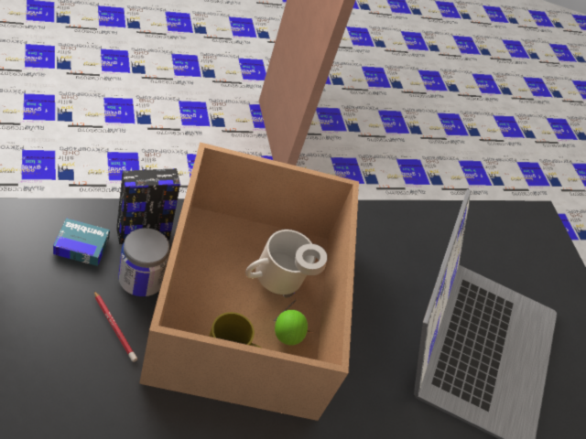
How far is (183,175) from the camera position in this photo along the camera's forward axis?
8.917 feet

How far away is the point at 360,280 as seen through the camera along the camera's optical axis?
1.43m

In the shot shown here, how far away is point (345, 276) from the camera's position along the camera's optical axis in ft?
4.02

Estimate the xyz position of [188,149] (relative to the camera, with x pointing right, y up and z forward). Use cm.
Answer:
(-40.0, 26.7, 280.5)

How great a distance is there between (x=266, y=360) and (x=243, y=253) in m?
0.34

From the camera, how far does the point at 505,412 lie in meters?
1.31

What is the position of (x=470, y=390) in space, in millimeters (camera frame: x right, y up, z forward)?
(318, -306, 1321)

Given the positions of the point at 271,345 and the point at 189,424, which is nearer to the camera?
the point at 189,424

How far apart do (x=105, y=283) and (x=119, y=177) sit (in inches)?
55.13

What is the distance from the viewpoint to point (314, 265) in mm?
1272

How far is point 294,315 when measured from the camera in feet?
4.16

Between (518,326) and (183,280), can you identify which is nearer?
(183,280)

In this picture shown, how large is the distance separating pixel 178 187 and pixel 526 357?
2.391ft

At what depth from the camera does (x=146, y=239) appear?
124.6 cm

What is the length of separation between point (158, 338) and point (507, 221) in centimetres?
89.6

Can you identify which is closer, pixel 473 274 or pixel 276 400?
pixel 276 400

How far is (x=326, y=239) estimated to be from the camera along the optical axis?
4.839 feet
